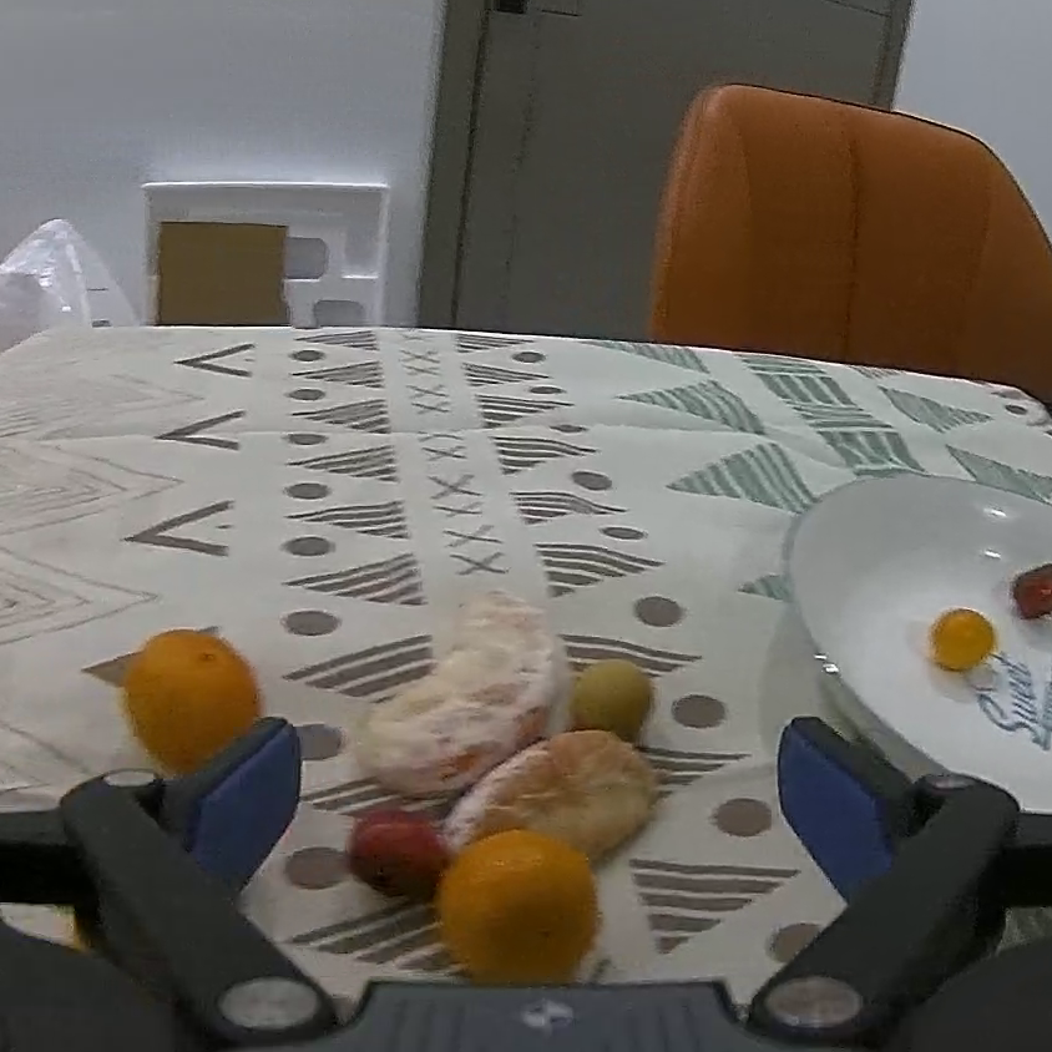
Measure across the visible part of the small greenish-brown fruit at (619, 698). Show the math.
Physical size ≈ 2.4 cm
Opposite edges: (573, 689), (649, 705)
Size in the image = √((649 - 573)² + (705 - 689)²) = 78 px
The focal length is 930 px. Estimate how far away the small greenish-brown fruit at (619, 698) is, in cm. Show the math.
Distance from the camera = focal length × physical size / size in the image = 930 × 2.4 / 78 = 28.6 cm
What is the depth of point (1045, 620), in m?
0.358
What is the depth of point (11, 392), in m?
0.430
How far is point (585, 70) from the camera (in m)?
1.558
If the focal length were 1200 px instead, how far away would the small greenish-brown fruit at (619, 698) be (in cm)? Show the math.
Distance from the camera = focal length × physical size / size in the image = 1200 × 2.4 / 78 = 36.9 cm
